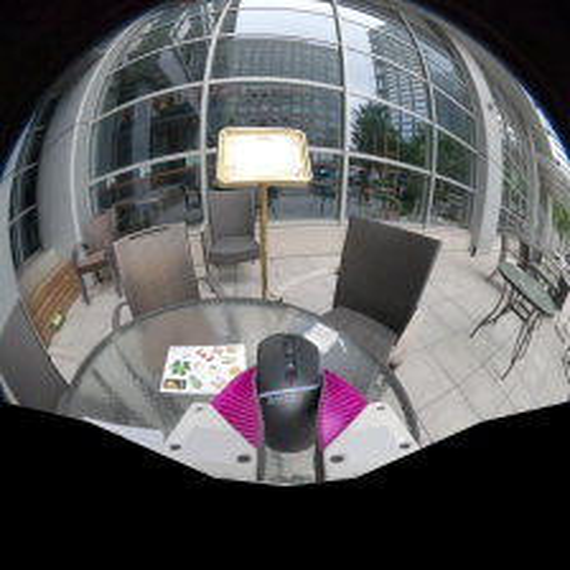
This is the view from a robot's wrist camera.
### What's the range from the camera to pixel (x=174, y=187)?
The camera is 241.4 cm from pixel (x=174, y=187).

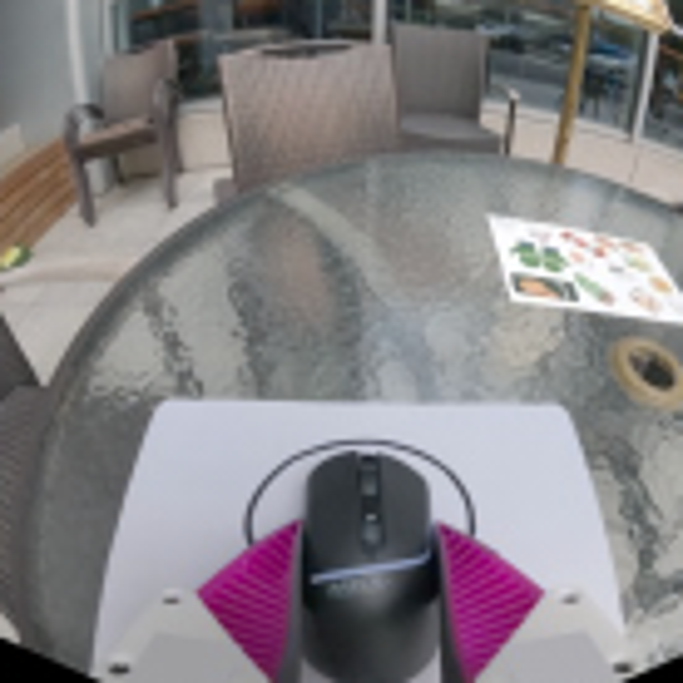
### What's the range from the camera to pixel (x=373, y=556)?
The camera is 14.8 cm from pixel (x=373, y=556).

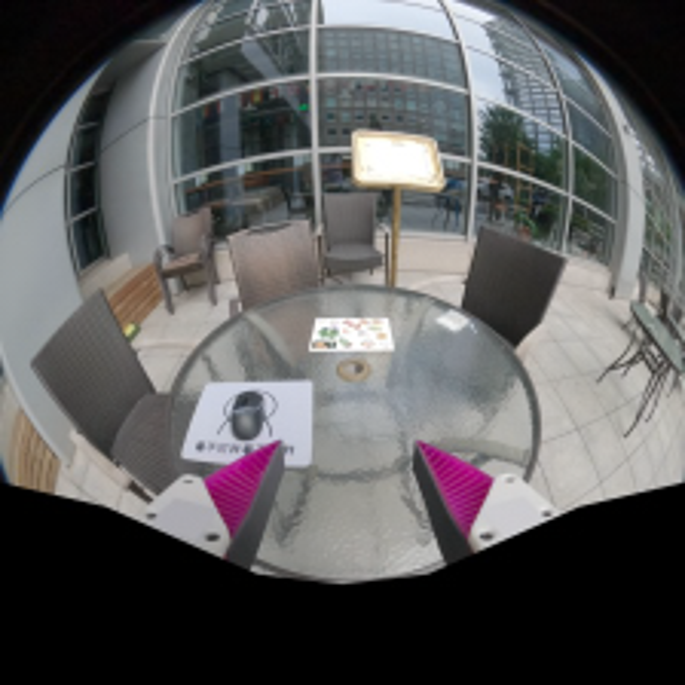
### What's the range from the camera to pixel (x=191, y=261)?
The camera is 237.2 cm from pixel (x=191, y=261).

